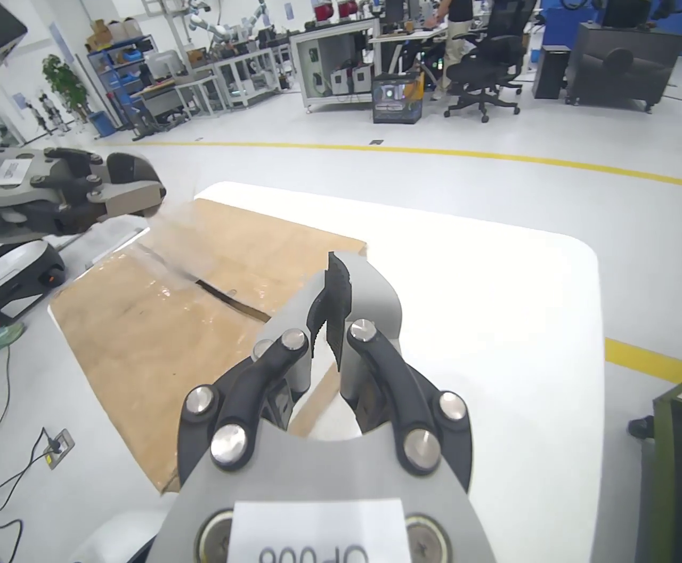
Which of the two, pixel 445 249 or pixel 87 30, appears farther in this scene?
pixel 87 30

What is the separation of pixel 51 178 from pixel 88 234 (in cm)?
280.2

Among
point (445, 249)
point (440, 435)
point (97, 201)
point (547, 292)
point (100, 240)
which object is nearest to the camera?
point (440, 435)

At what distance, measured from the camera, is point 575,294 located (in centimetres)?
34.0

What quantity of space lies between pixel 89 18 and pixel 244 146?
14.726 ft

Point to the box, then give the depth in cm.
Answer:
[134,331], 23.4 cm

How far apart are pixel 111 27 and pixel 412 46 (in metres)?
5.27

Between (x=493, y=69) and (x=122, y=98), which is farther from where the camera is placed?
(x=122, y=98)

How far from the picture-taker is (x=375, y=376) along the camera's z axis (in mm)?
77

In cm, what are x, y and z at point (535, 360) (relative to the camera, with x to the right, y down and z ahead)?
(25.4, 10.4, 29.5)

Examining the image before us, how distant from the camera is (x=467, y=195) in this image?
1562mm

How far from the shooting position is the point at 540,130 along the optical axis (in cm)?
201.4

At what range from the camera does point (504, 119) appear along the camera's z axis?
7.432ft

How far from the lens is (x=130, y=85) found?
4310 millimetres

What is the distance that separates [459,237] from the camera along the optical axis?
0.46 meters

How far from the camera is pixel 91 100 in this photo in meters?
4.40

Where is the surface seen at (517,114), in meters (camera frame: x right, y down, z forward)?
(1.845, -1.543, 2.295)

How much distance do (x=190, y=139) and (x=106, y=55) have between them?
265.5 cm
